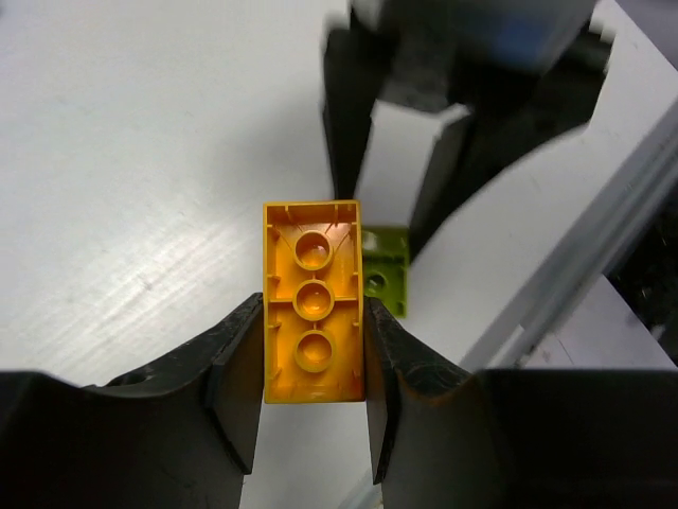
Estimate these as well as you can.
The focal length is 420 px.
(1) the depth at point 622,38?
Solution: Approximately 20.2 inches
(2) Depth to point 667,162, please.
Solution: Approximately 19.0 inches
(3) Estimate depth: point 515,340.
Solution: Approximately 14.3 inches
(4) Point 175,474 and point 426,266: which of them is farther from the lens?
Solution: Point 426,266
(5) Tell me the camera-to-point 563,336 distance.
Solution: Approximately 14.6 inches
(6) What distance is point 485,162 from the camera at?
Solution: Approximately 6.2 inches
